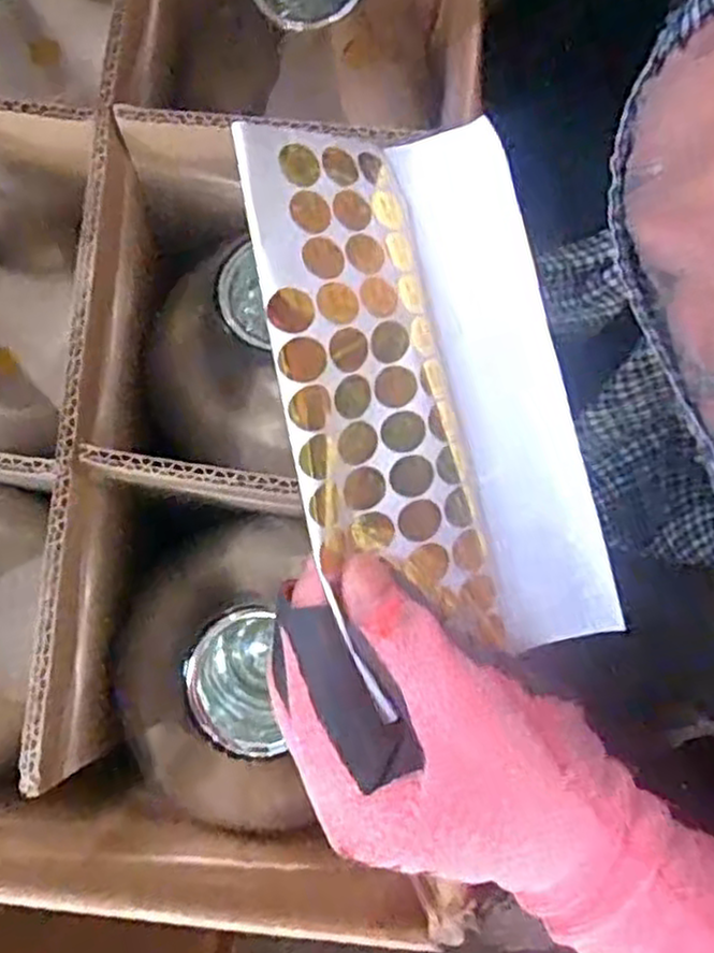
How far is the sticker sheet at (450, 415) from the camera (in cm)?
23.3
